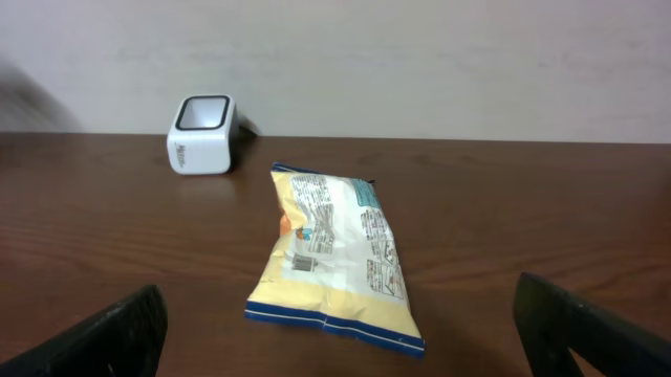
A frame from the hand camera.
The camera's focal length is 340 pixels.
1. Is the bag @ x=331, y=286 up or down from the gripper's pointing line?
Move down.
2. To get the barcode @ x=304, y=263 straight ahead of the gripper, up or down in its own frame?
Go down.
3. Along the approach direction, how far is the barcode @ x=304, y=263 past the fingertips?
14.5 centimeters or so.
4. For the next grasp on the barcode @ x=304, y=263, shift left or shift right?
It's left for the barcode @ x=304, y=263.
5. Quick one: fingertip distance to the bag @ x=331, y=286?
Approximately 15.7 centimeters.
